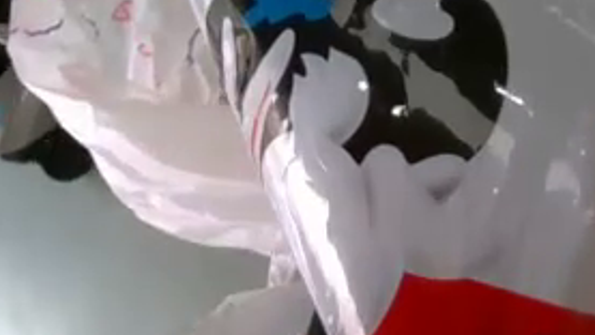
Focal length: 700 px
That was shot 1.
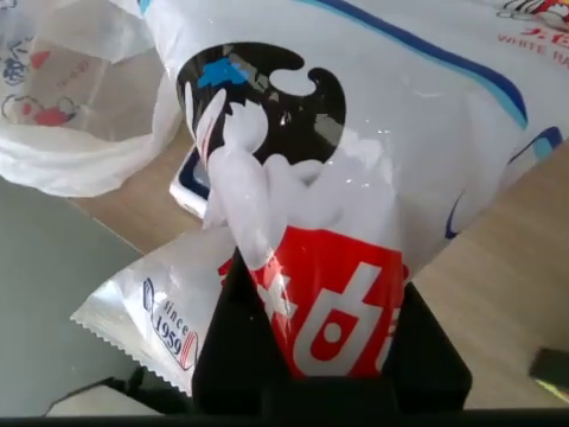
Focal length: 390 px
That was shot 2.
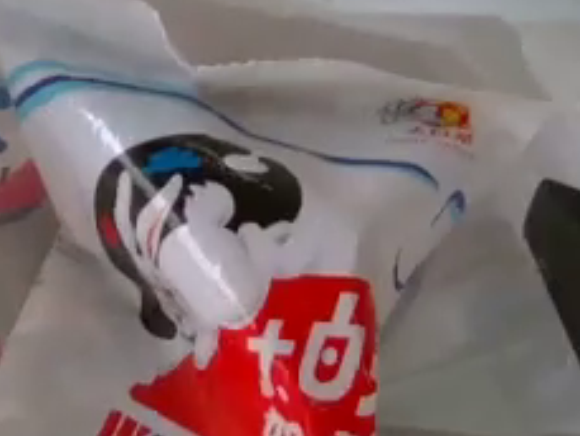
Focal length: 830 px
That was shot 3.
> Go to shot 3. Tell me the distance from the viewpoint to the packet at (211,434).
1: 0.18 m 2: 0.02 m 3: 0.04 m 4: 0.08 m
1
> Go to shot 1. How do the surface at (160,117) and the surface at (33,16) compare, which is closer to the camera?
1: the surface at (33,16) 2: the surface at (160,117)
2
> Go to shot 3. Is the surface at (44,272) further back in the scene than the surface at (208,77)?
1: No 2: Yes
2
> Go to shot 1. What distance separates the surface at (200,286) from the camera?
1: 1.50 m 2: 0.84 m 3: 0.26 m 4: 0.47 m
1
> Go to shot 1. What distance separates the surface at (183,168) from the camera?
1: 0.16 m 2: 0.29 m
2
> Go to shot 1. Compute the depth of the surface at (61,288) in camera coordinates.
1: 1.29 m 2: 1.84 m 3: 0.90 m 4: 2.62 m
2
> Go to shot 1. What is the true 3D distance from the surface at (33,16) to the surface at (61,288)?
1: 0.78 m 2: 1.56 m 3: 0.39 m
2
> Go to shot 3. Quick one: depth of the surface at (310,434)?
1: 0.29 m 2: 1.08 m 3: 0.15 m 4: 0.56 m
3
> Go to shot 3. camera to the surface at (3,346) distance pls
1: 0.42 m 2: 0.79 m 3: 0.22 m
3
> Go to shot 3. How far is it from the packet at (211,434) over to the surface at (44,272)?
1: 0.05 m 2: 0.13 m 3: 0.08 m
3
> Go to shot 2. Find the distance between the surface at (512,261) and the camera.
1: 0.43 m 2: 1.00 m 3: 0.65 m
1
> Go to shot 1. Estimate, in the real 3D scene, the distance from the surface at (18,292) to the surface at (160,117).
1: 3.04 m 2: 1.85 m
2
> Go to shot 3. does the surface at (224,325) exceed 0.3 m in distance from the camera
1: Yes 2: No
2
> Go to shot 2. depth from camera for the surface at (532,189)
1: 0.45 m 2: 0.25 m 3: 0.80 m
1
